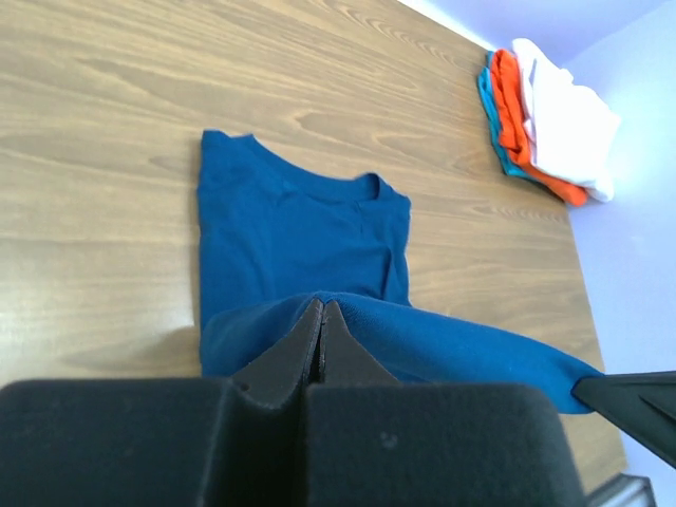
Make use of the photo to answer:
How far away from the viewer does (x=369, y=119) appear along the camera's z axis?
0.48 meters

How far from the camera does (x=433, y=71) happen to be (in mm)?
586

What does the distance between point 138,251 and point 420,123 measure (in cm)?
38.7

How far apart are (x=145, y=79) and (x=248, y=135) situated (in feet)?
0.30

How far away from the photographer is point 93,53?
31.6cm

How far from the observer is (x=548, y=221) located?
2.243 feet

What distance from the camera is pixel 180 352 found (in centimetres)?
30.2

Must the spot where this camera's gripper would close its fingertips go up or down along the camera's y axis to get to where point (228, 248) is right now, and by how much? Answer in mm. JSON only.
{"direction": "up", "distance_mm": 26}

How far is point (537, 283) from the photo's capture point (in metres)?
0.61

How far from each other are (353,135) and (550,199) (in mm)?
425

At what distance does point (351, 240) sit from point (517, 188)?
0.37 meters

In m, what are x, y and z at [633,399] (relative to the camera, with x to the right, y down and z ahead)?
(0.179, 0.086, 0.250)

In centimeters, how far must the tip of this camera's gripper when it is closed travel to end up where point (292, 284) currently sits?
20.9

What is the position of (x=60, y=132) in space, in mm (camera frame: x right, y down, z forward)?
(-199, -89, 290)

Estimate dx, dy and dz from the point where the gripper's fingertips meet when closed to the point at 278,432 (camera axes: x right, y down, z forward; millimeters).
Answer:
(-1, 1, -102)

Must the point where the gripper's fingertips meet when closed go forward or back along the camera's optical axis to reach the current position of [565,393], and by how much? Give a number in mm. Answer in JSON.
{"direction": "forward", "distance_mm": 109}

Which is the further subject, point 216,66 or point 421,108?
point 421,108

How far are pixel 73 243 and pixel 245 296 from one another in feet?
0.40

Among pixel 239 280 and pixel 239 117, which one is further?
pixel 239 117

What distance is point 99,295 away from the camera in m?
0.28

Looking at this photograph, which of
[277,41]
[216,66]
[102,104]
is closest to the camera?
[102,104]

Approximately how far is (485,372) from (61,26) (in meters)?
0.38

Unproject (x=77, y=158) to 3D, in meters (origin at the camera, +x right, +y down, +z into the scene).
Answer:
(-0.188, -0.071, 0.292)

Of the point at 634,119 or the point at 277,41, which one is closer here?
the point at 277,41

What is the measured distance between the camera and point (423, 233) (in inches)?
19.27

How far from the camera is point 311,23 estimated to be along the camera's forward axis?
463 mm

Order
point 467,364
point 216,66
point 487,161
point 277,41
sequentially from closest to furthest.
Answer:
point 467,364 → point 216,66 → point 277,41 → point 487,161
